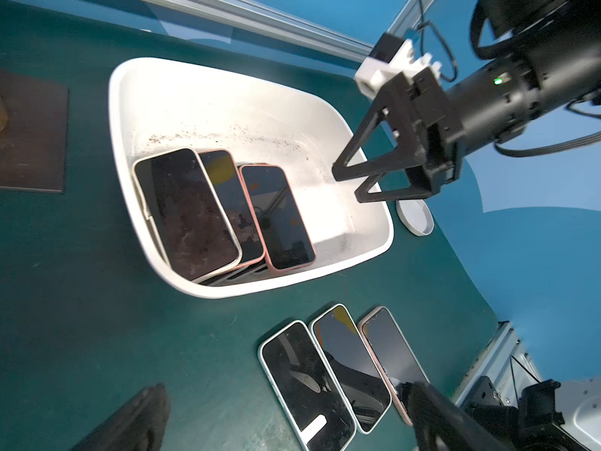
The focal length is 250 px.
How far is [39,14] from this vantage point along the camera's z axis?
1.081ft

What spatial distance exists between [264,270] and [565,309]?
2.141 feet

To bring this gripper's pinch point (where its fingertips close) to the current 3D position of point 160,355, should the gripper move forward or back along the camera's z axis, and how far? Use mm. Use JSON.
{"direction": "forward", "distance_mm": 146}

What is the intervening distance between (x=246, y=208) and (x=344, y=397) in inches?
9.97

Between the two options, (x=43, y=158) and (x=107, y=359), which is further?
(x=43, y=158)

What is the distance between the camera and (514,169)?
0.567 metres

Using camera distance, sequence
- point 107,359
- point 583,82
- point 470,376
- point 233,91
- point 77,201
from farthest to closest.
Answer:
point 470,376 > point 233,91 > point 77,201 > point 107,359 > point 583,82

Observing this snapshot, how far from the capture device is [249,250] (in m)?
0.285

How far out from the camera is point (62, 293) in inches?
8.66

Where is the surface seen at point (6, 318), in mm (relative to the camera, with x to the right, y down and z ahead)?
(-246, 72, 195)

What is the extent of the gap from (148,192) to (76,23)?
28.2 cm

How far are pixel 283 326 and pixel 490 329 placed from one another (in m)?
0.504

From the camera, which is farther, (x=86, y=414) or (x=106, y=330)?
(x=106, y=330)

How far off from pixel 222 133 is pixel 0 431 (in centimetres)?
36.6

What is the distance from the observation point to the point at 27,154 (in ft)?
0.832

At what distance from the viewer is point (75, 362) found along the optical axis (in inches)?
8.03

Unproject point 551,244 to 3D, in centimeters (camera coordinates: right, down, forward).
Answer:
(51.7, 3.8, 54.3)

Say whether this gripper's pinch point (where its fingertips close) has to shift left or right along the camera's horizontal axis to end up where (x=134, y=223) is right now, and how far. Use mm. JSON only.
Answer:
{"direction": "left", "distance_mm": 133}

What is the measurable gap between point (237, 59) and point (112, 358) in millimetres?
497

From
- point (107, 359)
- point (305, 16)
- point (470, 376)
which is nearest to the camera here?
point (107, 359)

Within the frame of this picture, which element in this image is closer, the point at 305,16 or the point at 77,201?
the point at 77,201

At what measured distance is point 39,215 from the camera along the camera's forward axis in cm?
23.7

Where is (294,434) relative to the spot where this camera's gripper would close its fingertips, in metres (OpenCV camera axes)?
(-0.003, 0.162, 0.176)

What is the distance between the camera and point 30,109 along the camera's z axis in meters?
0.273

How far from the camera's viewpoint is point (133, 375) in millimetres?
220

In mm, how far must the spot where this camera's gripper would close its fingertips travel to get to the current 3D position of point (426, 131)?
203

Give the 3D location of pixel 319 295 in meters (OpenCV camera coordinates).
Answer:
(0.027, 0.098, 0.364)
